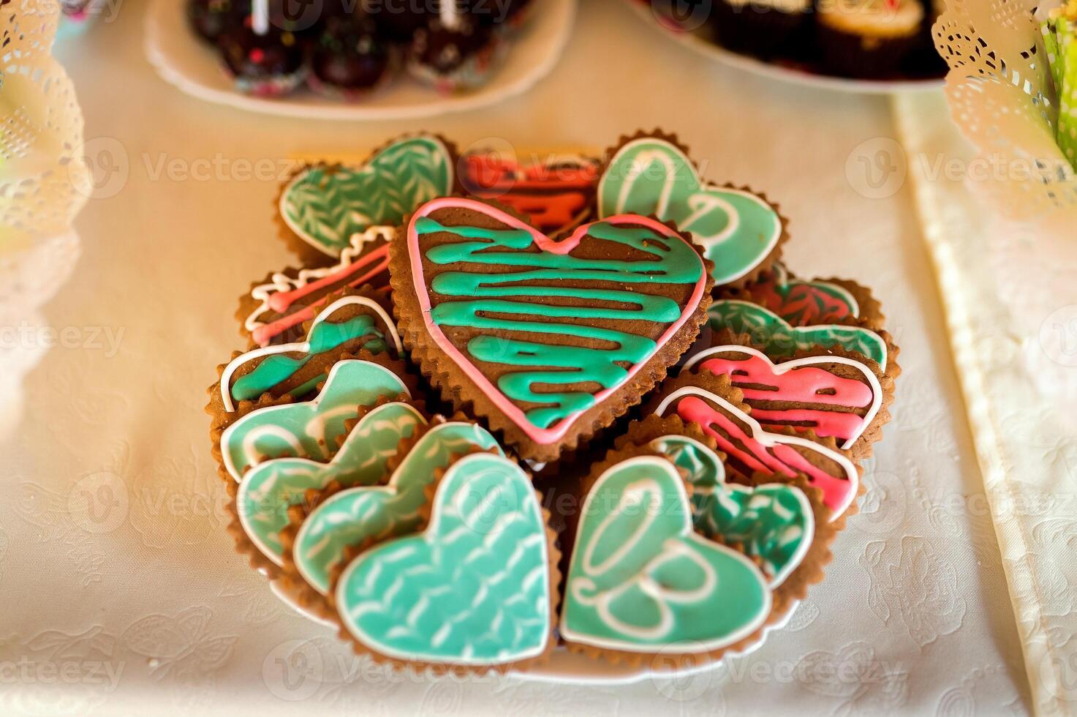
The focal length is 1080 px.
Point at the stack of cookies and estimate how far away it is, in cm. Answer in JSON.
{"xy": [546, 407], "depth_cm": 32.1}
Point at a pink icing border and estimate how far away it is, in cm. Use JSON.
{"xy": [545, 247], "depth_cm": 34.4}
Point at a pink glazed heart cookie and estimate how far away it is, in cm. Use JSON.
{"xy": [544, 315], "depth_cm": 33.2}
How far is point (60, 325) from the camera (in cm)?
39.6
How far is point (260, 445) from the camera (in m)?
0.326
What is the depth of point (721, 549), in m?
0.301
